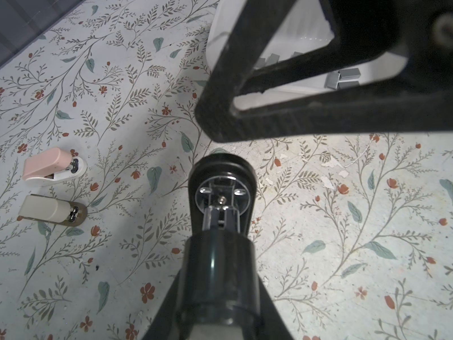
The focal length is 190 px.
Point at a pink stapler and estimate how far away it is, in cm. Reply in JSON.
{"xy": [53, 167], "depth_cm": 22.5}
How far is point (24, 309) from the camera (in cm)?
20.8
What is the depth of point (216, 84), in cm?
6.2
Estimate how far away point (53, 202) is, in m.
0.204
